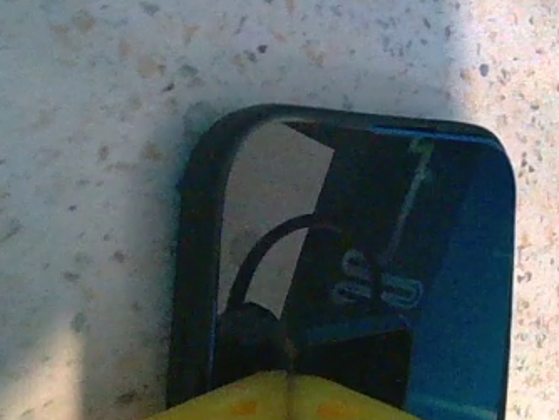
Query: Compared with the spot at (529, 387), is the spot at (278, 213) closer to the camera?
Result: yes
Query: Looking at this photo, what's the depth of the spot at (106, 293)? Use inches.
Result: 3.5 inches
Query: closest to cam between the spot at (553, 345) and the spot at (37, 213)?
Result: the spot at (37, 213)
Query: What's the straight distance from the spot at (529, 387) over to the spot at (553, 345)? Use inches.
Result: 0.6 inches
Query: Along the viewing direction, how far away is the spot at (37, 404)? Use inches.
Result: 3.3 inches
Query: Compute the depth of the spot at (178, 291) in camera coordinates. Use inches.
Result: 3.7 inches
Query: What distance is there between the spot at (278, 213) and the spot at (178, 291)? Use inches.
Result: 0.7 inches
